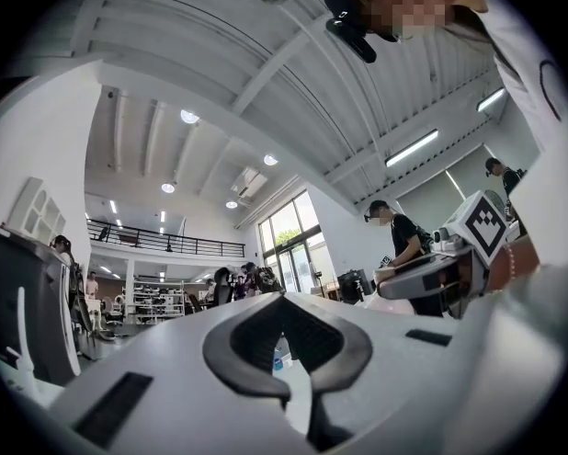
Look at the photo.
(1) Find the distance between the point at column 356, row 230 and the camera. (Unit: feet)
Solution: 12.6
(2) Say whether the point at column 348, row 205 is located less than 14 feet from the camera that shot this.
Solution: yes
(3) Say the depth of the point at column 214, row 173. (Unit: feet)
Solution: 17.9
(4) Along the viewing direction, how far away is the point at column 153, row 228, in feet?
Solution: 19.1
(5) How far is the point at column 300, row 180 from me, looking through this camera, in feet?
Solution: 18.5
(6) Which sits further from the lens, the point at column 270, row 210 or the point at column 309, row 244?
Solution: point at column 270, row 210
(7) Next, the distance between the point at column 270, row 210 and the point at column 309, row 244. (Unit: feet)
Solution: 9.1
